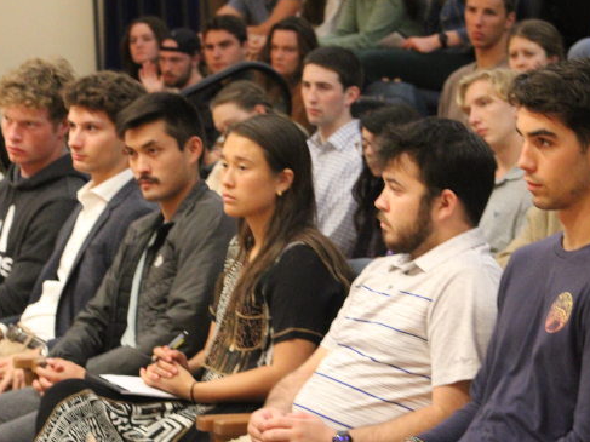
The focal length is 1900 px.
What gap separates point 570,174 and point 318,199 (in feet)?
13.9

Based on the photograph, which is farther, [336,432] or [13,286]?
[13,286]

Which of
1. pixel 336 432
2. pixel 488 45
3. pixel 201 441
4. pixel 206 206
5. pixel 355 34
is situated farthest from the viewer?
pixel 355 34

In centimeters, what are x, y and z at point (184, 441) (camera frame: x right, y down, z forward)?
(-25, 50, 427)

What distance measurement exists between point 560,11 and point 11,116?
416 cm

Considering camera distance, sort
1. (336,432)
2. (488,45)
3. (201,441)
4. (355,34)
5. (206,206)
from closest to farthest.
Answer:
(336,432) → (201,441) → (206,206) → (488,45) → (355,34)

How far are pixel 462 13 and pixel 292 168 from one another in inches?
209

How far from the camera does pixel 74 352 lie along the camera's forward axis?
17.3 ft

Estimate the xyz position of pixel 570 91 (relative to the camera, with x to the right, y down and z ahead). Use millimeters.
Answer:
(433, -204, 2994)

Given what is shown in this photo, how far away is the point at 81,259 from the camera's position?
581cm

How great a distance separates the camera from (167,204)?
540cm

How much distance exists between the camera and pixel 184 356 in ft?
15.0

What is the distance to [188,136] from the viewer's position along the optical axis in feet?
17.8

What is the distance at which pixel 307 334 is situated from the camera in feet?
13.6

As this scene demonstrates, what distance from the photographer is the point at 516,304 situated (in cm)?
318

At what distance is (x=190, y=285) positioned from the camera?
4.93m

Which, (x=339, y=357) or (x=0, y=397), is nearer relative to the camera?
(x=339, y=357)

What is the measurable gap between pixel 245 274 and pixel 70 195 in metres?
2.13

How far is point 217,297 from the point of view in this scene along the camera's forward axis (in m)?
4.74

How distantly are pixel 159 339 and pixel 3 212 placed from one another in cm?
186

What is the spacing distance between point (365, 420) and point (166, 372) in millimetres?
875

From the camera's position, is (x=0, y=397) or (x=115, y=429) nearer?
(x=115, y=429)

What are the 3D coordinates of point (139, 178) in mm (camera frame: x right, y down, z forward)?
(-435, -119, 5337)
